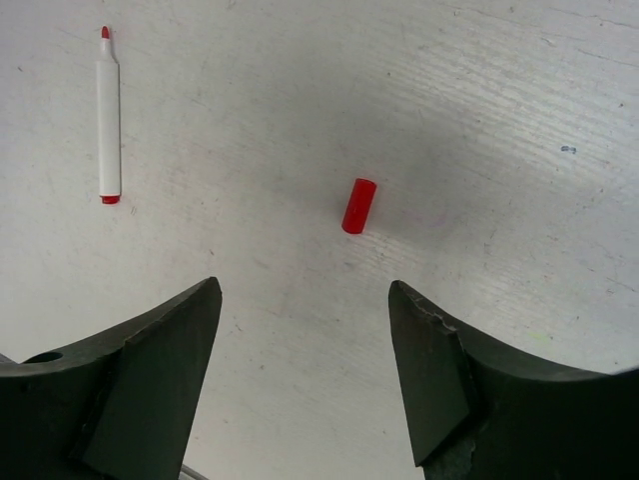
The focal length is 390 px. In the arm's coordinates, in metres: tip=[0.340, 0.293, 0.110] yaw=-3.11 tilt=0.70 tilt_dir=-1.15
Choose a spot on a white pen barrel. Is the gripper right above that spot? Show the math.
White pen barrel: at (107, 69)
Where the gripper would land: (356, 238)
Offset right in the picture ≈ -0.163 m
Offset up in the picture ≈ 0.100 m
Picture right, in the arm's axes = (cos(yaw), sin(yaw)) = (cos(-3.11), sin(-3.11)) = (-1.000, -0.032)
Picture up, in the arm's axes = (-sin(yaw), cos(yaw)) = (0.032, -1.000)
Move = offset right · picture right + offset up · picture up = -0.163 · (-1.000, -0.032) + 0.100 · (0.032, -1.000) = (0.166, -0.095) m
Goal = tip + move = (0.340, 0.293) + (0.166, -0.095) = (0.506, 0.198) m
Distance to move = √(0.166² + (-0.095)²) = 0.191 m
Lined up (within 0.02 m)? 0.191 ≥ 0.02, so no
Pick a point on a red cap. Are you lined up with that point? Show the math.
Red cap: at (362, 194)
Where the gripper would land: (356, 238)
Offset right in the picture ≈ 0.005 m
Offset up in the picture ≈ 0.028 m
Picture right, in the arm's axes = (cos(yaw), sin(yaw)) = (cos(-3.11), sin(-3.11)) = (-1.000, -0.032)
Picture up, in the arm's axes = (-sin(yaw), cos(yaw)) = (0.032, -1.000)
Move = offset right · picture right + offset up · picture up = 0.005 · (-1.000, -0.032) + 0.028 · (0.032, -1.000) = (-0.004, -0.028) m
Goal = tip + move = (0.340, 0.293) + (-0.004, -0.028) = (0.336, 0.265) m
Distance to move = √((-0.004)² + (-0.028)²) = 0.028 m
Lined up (within 0.02 m)? 0.028 ≥ 0.02, so no
